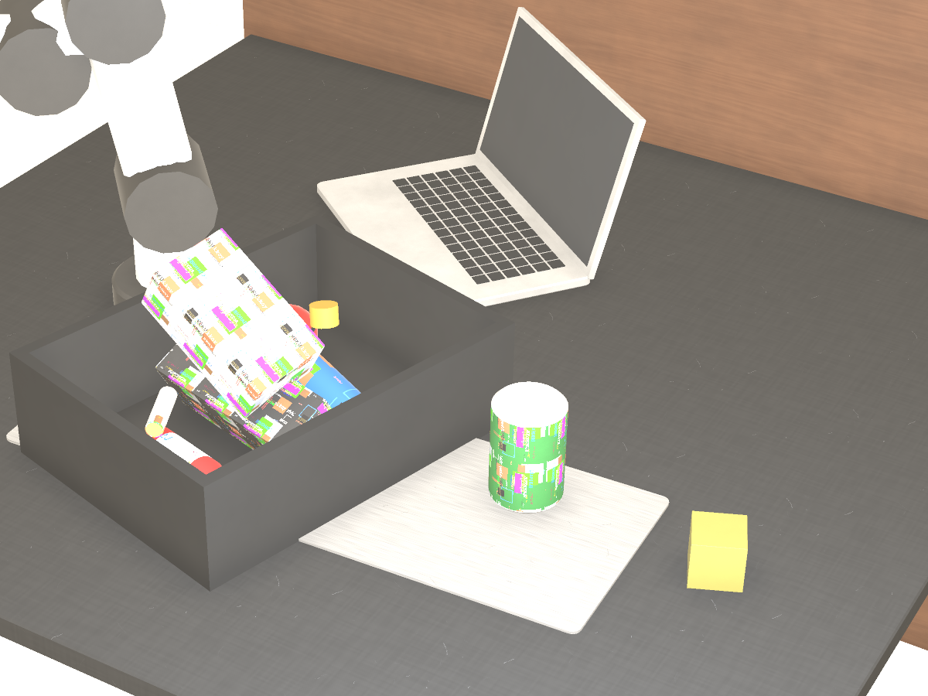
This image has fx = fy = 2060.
How much distance separates the camera from the box at x=231, y=322?
Answer:
About 1.98 m.
camera to the laptop at x=512, y=184 longer than camera to the battery at x=161, y=411?
Answer:
Yes.
What's the depth of the cube at x=717, y=551 in this frame?
Answer:
About 1.89 m.
How far back from the lens is the point at x=424, y=183?
Answer:
About 2.54 m.
Measure the straight-line distance from the box at x=231, y=322 to the cube at x=717, y=551.
Answer:
About 0.51 m.
Give me the range from the camera to the point at x=272, y=519.
Answer:
About 1.92 m.
